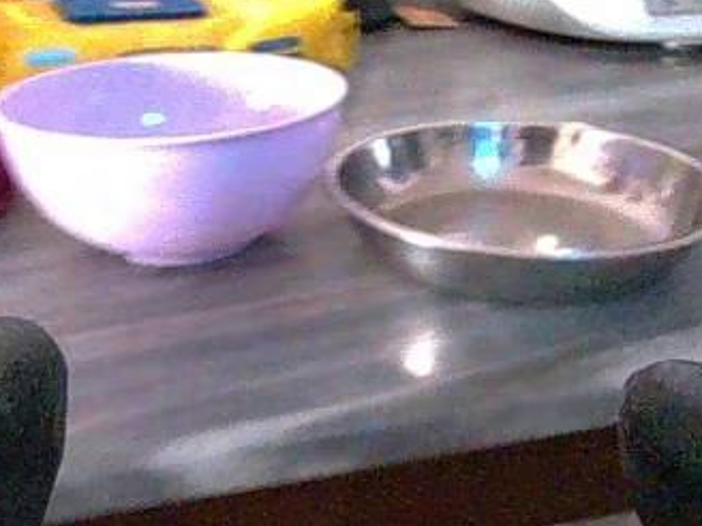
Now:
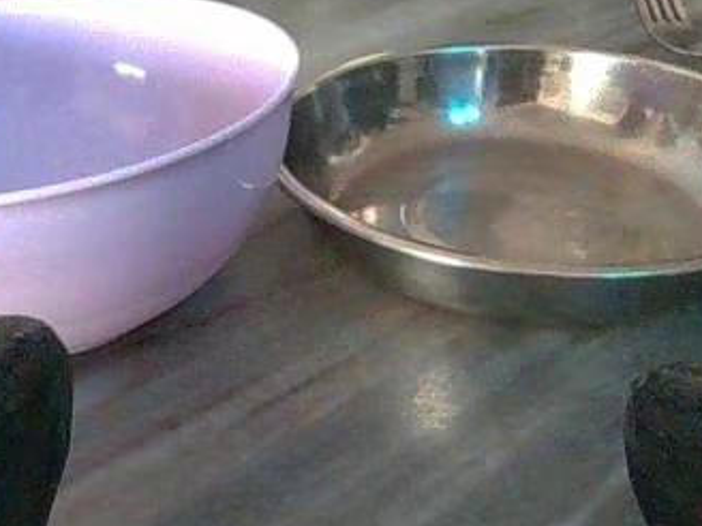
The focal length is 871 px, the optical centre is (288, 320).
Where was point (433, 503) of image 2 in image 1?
[334, 364]
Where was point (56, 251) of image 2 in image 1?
[157, 182]
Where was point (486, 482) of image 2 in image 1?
[374, 362]
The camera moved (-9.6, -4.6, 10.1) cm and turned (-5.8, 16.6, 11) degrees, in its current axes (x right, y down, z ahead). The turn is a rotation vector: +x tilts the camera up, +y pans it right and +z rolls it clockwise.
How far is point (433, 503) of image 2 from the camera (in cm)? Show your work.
Match in image 1: (334, 364)
Lens distortion: small
Without the rotation = (334, 364) rotated by (5.8, -16.6, -11) degrees = (78, 291)
Shift in x = 78 - 433 = -355 px
Pixels from centre = 78 - 288 = -210 px
Depth = (focal length × move right - pixels from centre × move ahead) / shift = (871 × (-9.6) - (-210) × 10.1) / (-355) = (-8361.6 - (-2121)) / (-355) = -6240.6 / (-355) = 17.6 cm
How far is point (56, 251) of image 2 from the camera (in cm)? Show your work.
Match in image 1: (157, 182)
Lens distortion: small
Without the rotation = (157, 182) rotated by (5.8, -16.6, -11) degrees = (-163, 129)
Shift in x = -163 - 56 = -219 px
Pixels from centre = -163 - 288 = -451 px
Depth = (focal length × move right - pixels from centre × move ahead) / shift = (871 × (-9.6) - (-451) × 10.1) / (-219) = (-8361.6 - (-4555.1)) / (-219) = -3806.5 / (-219) = 17.4 cm
